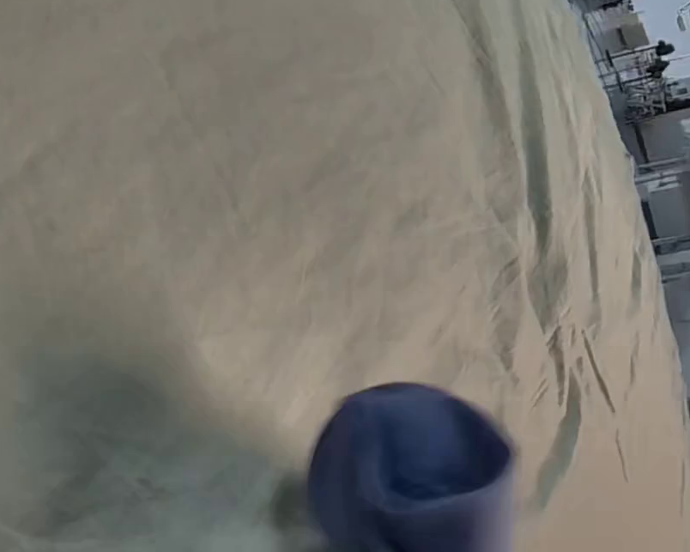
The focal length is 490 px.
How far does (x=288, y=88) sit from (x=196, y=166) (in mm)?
64

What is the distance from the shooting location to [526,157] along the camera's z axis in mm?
402

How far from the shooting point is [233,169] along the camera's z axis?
0.181m

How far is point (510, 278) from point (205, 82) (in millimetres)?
236

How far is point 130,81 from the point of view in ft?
0.501

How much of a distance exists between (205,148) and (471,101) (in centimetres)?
24.2

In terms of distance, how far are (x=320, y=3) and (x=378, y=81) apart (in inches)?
2.16

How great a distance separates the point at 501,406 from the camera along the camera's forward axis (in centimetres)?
28.0

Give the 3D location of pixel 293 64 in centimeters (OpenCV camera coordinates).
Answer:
(-2.6, -9.6, 21.5)

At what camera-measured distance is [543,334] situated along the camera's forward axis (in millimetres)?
346

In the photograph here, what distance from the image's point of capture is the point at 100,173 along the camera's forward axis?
0.142 metres

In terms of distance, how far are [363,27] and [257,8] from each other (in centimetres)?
8.0

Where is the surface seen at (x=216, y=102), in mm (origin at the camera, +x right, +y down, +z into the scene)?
(-50, -67, 180)

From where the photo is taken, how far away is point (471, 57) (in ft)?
1.219

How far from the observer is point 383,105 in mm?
263

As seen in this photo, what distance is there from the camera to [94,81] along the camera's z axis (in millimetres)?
143

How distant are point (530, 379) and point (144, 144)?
278 mm

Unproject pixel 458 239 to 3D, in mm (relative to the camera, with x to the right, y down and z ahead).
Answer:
(67, -23, 293)
